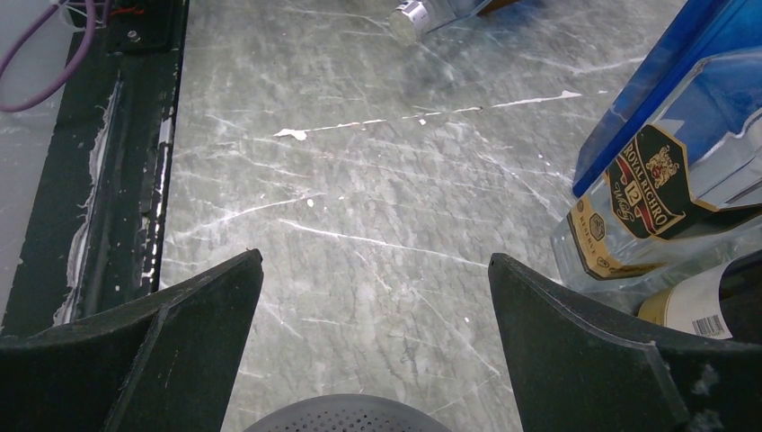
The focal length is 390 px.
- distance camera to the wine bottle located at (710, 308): 22.0 centimetres
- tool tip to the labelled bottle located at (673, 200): 15.9 centimetres
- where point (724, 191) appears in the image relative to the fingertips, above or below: above
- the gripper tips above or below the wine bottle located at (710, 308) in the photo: above
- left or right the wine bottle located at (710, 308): right
